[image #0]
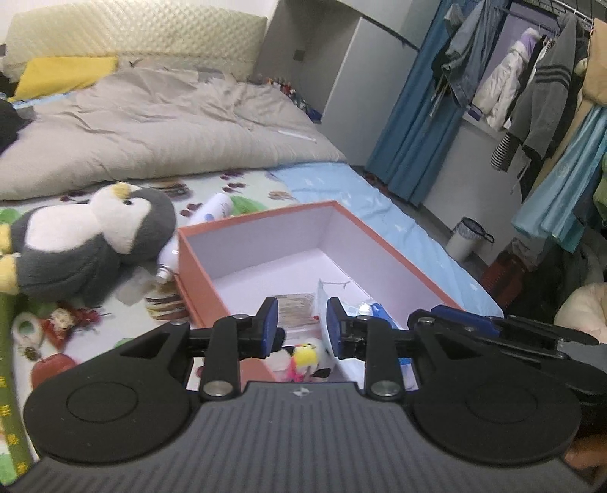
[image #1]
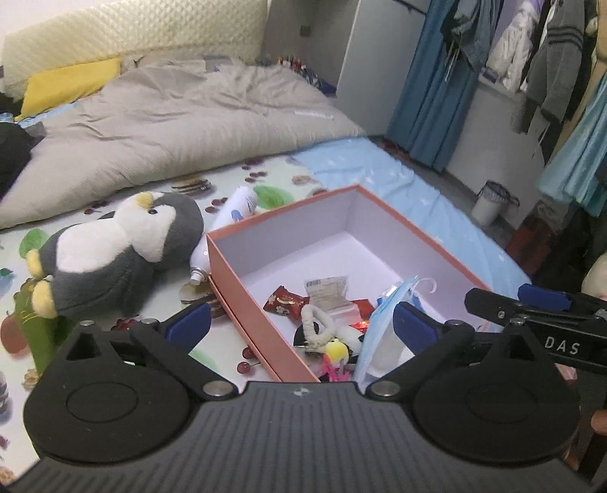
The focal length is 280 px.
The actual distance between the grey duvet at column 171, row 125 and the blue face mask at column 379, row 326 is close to 67.6 centimetres.
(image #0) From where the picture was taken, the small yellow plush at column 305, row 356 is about 30.4 centimetres away.
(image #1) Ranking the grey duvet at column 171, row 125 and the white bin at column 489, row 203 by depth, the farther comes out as the white bin.
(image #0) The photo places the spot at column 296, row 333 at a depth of 39.6 centimetres.
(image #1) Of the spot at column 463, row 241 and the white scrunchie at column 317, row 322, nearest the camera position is the white scrunchie at column 317, row 322.
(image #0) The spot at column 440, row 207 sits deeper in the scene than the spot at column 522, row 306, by 99.7 centimetres.
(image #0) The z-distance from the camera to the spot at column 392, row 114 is 222.3 centimetres.
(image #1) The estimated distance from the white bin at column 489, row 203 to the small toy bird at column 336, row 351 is 197.6 centimetres.
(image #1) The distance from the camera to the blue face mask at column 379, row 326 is 34.3 centimetres.
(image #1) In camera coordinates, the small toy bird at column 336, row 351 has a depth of 32.0 centimetres.
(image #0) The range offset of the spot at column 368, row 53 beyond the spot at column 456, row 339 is 159.4 centimetres.
